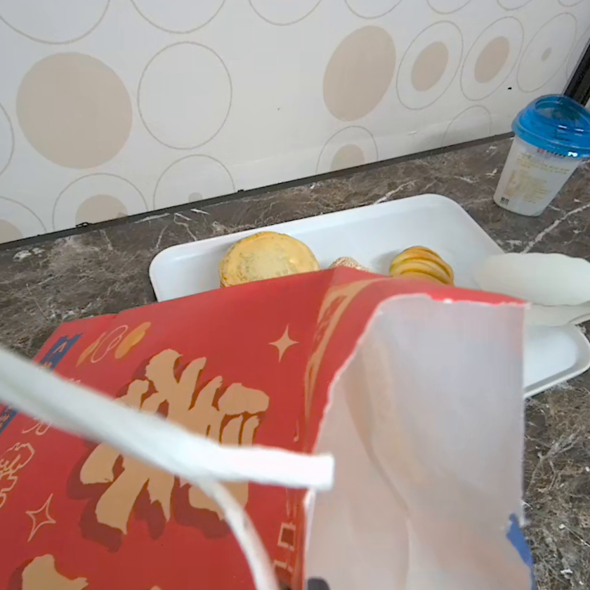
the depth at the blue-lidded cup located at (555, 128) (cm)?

53.3 centimetres

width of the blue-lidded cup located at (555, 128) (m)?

0.084 metres

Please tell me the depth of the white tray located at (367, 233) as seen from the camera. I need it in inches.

21.4 inches

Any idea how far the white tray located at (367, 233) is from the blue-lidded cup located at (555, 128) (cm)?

23.8 centimetres

